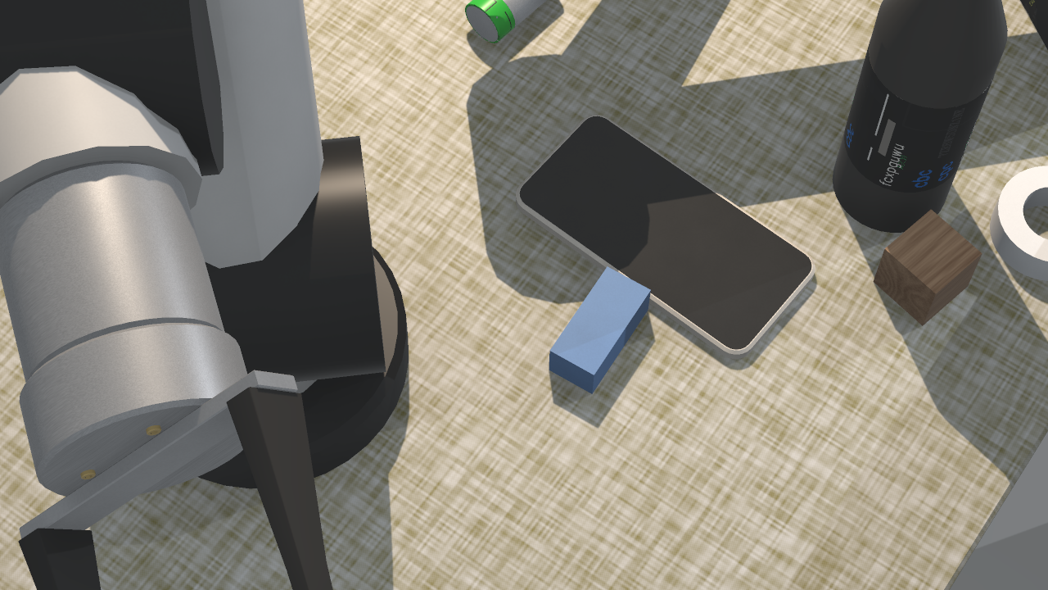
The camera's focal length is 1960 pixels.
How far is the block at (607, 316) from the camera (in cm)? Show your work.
Actual span ~ 5.9 cm
Endpoints: (566, 378), (632, 280)
Apparent span = sqrt((632 - 566)**2 + (378 - 280)**2) = 118 px
Depth = focal length * actual span / apparent span = 1960 * 5.9 / 118 = 98.0 cm
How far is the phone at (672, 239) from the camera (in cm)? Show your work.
Actual span ~ 14.8 cm
Endpoints: (551, 153), (781, 316)
Apparent span = sqrt((781 - 551)**2 + (316 - 153)**2) = 282 px
Depth = focal length * actual span / apparent span = 1960 * 14.8 / 282 = 102.9 cm
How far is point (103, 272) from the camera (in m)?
0.649
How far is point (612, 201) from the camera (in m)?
1.008
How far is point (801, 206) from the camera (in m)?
1.018
